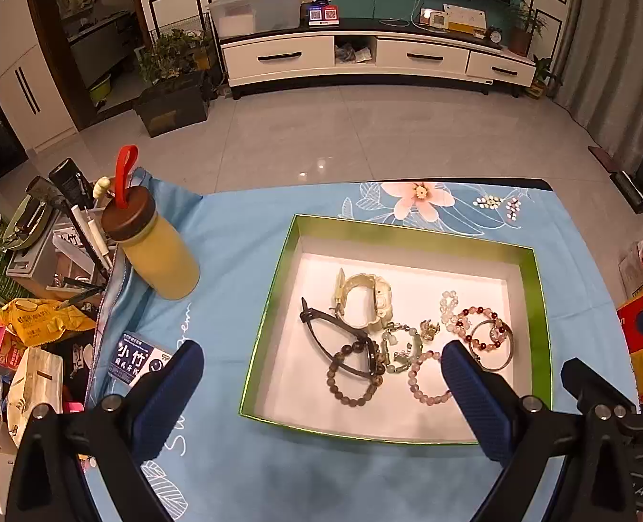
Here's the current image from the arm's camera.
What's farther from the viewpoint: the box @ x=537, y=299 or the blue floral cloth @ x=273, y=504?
The box is the more distant one.
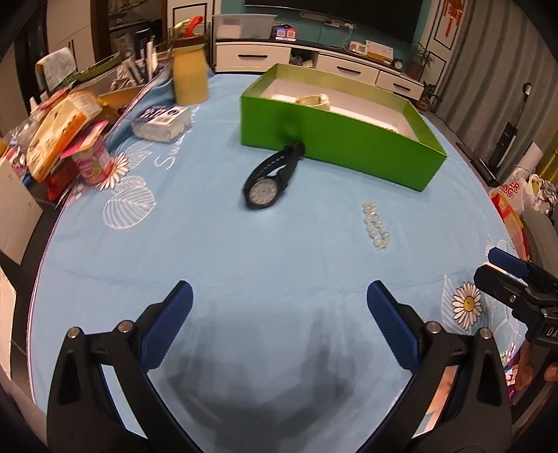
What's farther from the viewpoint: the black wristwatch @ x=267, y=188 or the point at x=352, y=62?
The point at x=352, y=62 is the more distant one.
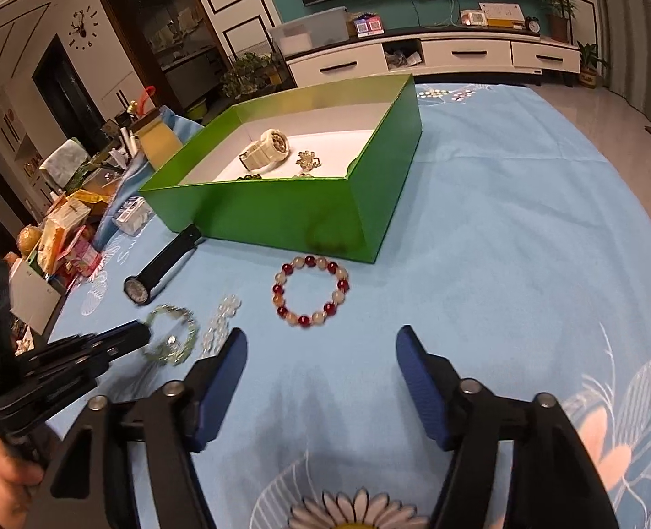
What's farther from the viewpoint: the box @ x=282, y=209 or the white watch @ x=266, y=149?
The white watch is the more distant one.
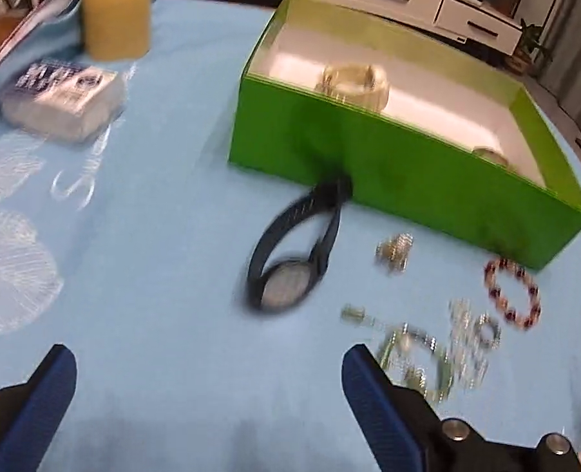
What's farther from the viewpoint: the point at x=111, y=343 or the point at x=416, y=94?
The point at x=416, y=94 is the more distant one.
